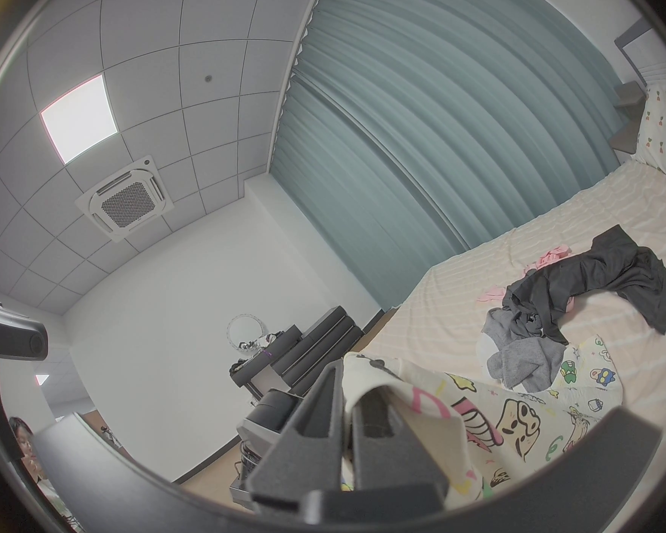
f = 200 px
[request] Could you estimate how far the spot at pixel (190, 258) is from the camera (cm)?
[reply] 250 centimetres
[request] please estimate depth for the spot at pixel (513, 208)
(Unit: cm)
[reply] 100 centimetres
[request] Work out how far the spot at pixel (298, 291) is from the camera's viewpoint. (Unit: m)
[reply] 2.85 metres
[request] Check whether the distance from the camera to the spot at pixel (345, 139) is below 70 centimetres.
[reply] nope
